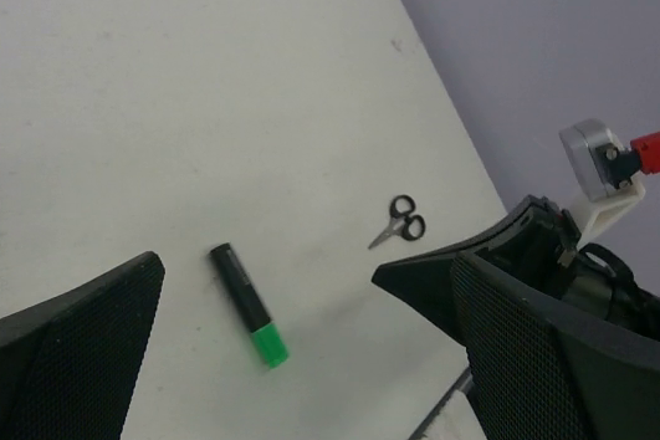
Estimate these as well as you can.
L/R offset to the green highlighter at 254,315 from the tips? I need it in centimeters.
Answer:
Looks like 4.9 centimeters to the left.
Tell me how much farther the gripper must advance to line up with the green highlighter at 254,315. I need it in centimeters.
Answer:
10.9 centimeters from the fingertips.
